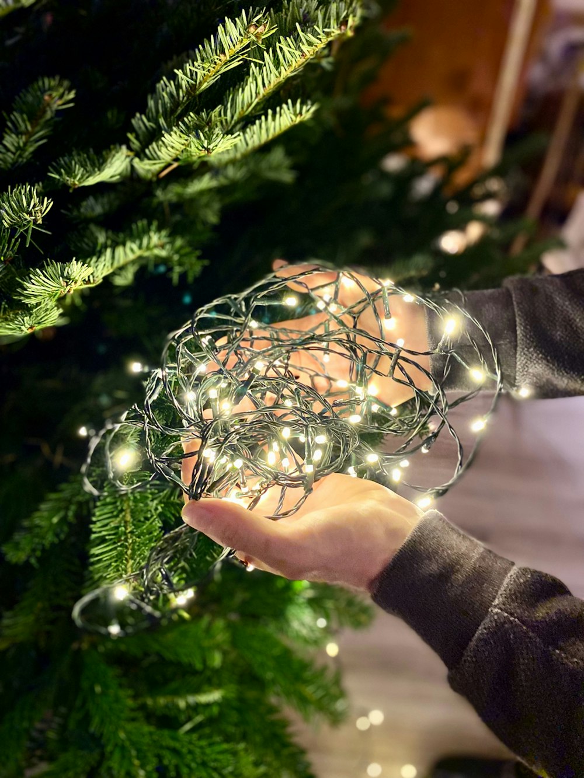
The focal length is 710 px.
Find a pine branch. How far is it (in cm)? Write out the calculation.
Pixel: (198, 75)
Edge pixels: (131, 140), (261, 11)
Size in pixels = √((261 - 131)² + (140 - 11)²) = 183 px
Real size ≈ 9.9 cm
Distance from the camera = focal length · real size / size in pixels = 710 · 9.9 / 183 = 38.4 cm
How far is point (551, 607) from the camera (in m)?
0.44
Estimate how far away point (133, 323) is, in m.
0.57
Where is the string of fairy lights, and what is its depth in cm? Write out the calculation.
Pixel: (286, 410)
Edge pixels: (74, 612), (469, 317)
Size in pixels = √((469 - 74)² + (612 - 317)²) = 493 px
Real size ≈ 32.3 cm
Distance from the camera = focal length · real size / size in pixels = 710 · 32.3 / 493 = 46.5 cm
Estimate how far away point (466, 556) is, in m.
0.46
